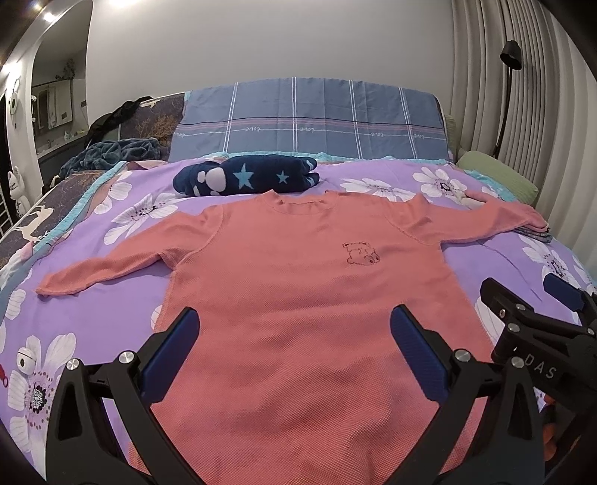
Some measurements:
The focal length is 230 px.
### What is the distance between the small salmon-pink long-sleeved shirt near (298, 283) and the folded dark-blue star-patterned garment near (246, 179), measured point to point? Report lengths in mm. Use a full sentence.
The direct distance between the small salmon-pink long-sleeved shirt near (298, 283) and the folded dark-blue star-patterned garment near (246, 179) works out to 318 mm.

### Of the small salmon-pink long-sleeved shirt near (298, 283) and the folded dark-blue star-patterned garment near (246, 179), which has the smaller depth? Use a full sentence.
In the comparison between the small salmon-pink long-sleeved shirt near (298, 283) and the folded dark-blue star-patterned garment near (246, 179), the closer to the camera is the small salmon-pink long-sleeved shirt.

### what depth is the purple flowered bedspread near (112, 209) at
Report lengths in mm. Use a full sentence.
The purple flowered bedspread near (112, 209) lies at roughly 502 mm from the camera.

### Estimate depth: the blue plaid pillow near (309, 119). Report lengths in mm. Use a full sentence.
The depth of the blue plaid pillow near (309, 119) is 990 mm.

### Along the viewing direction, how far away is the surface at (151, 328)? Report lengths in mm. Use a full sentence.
The surface at (151, 328) has a depth from the camera of 206 mm.

